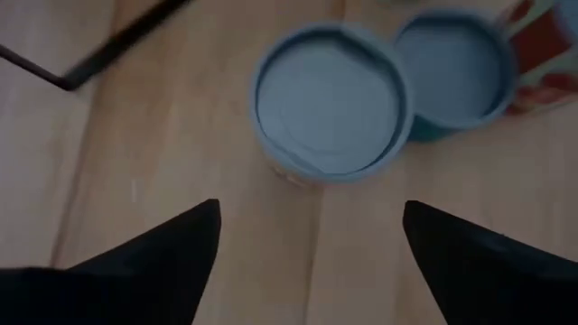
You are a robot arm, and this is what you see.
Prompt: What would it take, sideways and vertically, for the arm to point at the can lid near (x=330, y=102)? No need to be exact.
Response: Right by 5 millimeters, up by 40 millimeters.

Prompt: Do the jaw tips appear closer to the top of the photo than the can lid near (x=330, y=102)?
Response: No.

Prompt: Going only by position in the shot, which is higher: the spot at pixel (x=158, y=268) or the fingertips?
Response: The fingertips.

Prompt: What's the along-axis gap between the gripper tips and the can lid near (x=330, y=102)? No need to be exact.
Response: 17 millimeters.

